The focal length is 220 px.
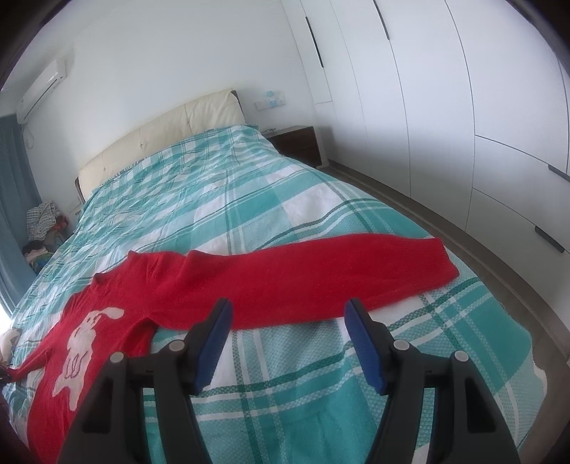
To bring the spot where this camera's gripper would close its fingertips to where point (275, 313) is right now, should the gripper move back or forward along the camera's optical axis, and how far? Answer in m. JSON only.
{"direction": "forward", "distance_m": 0.065}

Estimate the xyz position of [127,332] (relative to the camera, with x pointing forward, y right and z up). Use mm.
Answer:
(207, -203, -109)

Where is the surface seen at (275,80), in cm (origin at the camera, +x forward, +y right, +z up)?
(150.7, -10.1, 143.8)

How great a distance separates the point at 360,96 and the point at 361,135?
273 millimetres

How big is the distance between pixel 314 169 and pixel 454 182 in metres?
0.71

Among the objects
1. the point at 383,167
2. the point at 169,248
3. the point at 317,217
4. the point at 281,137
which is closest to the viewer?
the point at 317,217

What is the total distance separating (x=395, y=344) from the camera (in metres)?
0.07

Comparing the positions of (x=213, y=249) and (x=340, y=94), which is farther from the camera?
(x=340, y=94)

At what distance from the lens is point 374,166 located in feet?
4.19

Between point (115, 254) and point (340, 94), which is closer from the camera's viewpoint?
point (115, 254)

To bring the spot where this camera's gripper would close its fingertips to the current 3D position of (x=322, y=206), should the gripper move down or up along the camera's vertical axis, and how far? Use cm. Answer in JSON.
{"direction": "up", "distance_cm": 9.2}

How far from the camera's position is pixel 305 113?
172.8cm

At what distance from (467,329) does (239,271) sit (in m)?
0.24

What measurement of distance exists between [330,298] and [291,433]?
11.9 cm

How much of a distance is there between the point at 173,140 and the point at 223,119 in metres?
0.41

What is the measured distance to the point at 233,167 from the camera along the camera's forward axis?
72.7 cm

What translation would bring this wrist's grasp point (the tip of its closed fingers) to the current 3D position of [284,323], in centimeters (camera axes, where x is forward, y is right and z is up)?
(5.6, -0.4, -3.2)

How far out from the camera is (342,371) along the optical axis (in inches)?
5.40

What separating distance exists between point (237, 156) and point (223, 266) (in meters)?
0.80

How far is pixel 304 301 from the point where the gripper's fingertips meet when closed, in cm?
6.7

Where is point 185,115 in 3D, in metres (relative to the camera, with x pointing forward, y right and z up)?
(1.334, -0.784, 1.005)

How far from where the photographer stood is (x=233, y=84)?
1.43 metres

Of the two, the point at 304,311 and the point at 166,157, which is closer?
the point at 304,311

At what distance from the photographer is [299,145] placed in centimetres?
152.2

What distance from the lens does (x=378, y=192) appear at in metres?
1.34

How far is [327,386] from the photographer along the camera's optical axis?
13.5 centimetres

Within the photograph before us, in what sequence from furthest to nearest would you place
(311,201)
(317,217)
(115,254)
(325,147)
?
(325,147), (115,254), (311,201), (317,217)
